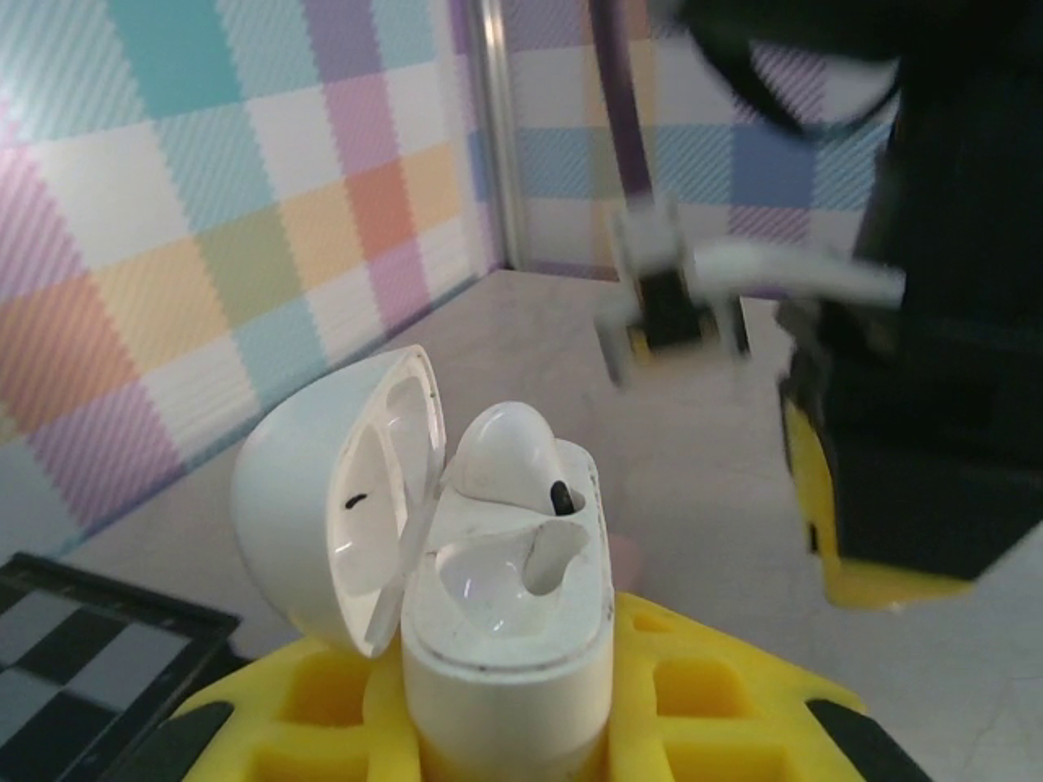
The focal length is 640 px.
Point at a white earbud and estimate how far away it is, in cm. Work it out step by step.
Position in the image: (509, 463)
Edge pixels: (462, 443), (561, 464)
Size in pixels = √((561 − 462)² + (464 − 443)²) = 101 px
Real size ≈ 1.2 cm
Depth = focal length × real size / size in pixels = 640 × 1.2 / 101 = 7.6 cm
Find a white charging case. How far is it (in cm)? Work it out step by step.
Position in the image: (494, 590)
Edge pixels: (303, 390), (605, 721)
Size in pixels = √((605 − 303)² + (721 − 390)²) = 448 px
Real size ≈ 4.3 cm
Depth = focal length × real size / size in pixels = 640 × 4.3 / 448 = 6.1 cm
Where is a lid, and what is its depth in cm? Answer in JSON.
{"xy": [338, 471], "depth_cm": 5.6}
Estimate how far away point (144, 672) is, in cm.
30.5
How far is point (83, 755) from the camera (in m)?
0.271
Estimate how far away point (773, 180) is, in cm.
68.8
